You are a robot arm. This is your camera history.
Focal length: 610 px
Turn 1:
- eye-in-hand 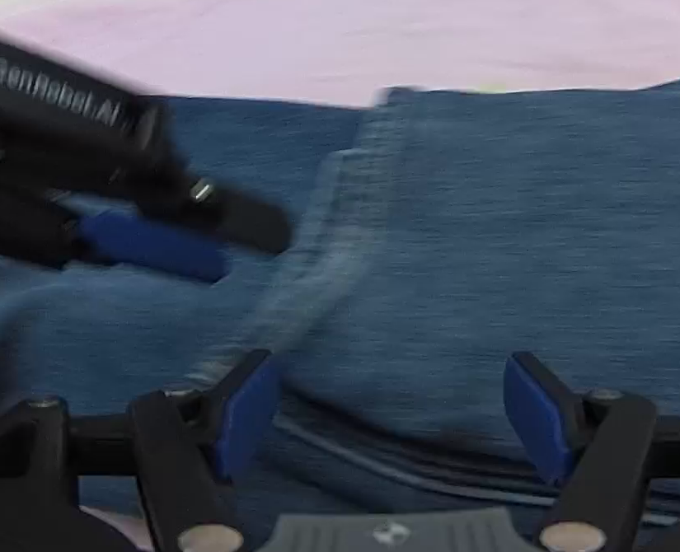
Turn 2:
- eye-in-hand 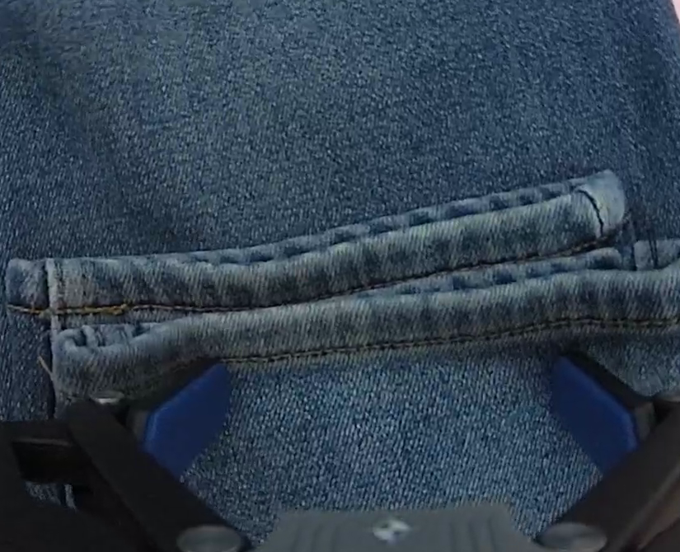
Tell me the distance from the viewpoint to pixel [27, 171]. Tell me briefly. 5.9in or so.
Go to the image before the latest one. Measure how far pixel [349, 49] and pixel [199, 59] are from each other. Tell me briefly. 4.7in or so.
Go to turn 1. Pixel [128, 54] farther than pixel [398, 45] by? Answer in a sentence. It's 2.8in deeper.
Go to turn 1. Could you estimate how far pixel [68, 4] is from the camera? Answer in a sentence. It's roughly 23.6in from the lens.
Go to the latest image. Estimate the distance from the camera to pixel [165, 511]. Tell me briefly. 2.6in or so.
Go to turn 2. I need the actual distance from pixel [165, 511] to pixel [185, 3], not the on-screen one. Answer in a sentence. I'd say 5.1in.
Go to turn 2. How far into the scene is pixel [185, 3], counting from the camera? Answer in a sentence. That's 5.8in.
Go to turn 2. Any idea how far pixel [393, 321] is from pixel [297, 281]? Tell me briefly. roughly 0.9in
